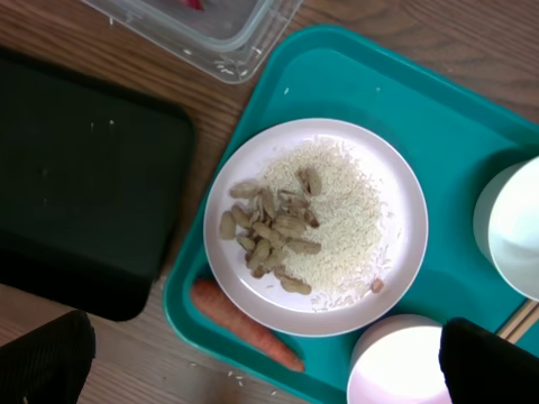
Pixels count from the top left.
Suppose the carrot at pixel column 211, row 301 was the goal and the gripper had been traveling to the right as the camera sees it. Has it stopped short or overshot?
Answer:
Overshot
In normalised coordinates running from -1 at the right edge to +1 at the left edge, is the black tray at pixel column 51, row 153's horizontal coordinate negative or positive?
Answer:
Positive
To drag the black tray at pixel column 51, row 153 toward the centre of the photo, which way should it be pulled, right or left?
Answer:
Right
